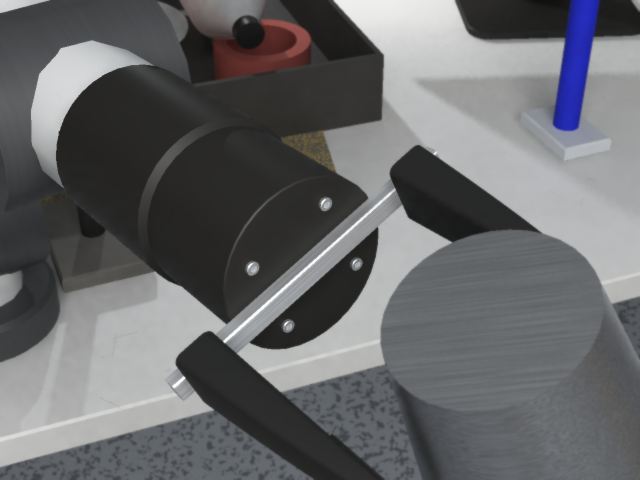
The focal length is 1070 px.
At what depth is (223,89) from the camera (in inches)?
40.49

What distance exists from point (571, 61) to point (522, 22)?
280mm

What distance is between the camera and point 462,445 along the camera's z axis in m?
0.257

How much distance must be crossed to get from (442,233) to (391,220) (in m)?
0.597

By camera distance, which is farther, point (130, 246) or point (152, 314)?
point (152, 314)

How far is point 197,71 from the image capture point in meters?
1.197

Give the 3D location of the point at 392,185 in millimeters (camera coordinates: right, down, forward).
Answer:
(26, -19, 378)

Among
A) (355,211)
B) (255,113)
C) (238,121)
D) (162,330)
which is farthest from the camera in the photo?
(255,113)

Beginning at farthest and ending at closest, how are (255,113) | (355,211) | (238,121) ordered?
(255,113)
(238,121)
(355,211)

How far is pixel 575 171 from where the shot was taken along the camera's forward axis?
1.034 metres

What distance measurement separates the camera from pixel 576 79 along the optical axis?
103.0 centimetres

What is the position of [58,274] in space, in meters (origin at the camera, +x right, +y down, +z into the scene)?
(-0.217, 0.029, 0.885)

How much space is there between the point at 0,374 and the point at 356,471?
56.8cm

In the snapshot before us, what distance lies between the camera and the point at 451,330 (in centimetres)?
26.4

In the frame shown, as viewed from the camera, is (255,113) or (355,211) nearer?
(355,211)

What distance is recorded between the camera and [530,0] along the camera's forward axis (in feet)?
4.389

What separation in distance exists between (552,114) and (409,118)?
0.481 feet

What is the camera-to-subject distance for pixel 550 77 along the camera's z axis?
1.192m

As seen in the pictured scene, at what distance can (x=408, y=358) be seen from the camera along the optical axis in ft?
0.864

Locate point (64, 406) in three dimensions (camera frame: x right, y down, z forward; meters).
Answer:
(-0.186, 0.121, 0.777)

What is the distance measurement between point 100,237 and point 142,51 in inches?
17.68

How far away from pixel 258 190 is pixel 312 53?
0.900 m
